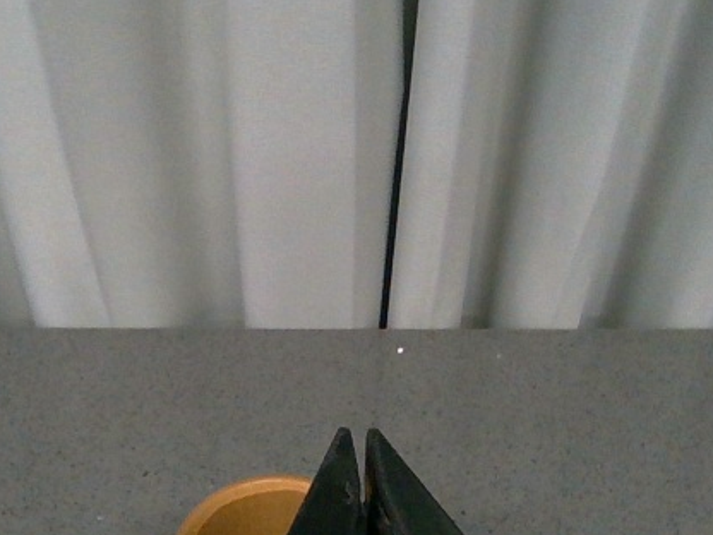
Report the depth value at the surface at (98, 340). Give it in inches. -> 22.4 inches
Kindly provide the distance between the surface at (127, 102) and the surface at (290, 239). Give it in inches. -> 6.5 inches
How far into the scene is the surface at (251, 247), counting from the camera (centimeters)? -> 56.4 centimeters
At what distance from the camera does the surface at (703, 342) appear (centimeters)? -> 61.8 centimeters
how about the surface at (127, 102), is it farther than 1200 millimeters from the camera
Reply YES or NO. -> NO
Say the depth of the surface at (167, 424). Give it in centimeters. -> 48.6 centimeters
